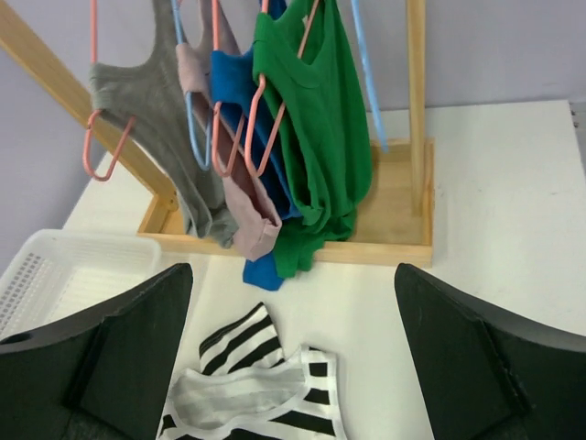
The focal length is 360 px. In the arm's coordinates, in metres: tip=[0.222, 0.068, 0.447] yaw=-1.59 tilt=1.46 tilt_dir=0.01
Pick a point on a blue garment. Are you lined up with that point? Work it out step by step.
Blue garment: at (234, 87)
Where the gripper would land if it went straight down: (384, 401)
Gap right in the image ~ -0.064 m
Gap up in the image ~ 0.200 m
Image right, in the arm's axes = (cos(yaw), sin(yaw)) = (cos(-1.59), sin(-1.59)) = (-0.019, -1.000)
Image up, in the arm's axes = (-sin(yaw), cos(yaw)) = (1.000, -0.019)
Move = gap right * image right + gap up * image up = -0.064 * (-0.019, -1.000) + 0.200 * (1.000, -0.019) = (0.201, 0.060) m
New position = tip + move = (0.222, 0.068) + (0.201, 0.060) = (0.423, 0.128) m
Length of the move = sqrt(0.201**2 + 0.060**2) = 0.210 m
Lined up (within 0.02 m)? 0.210 >= 0.02, so no
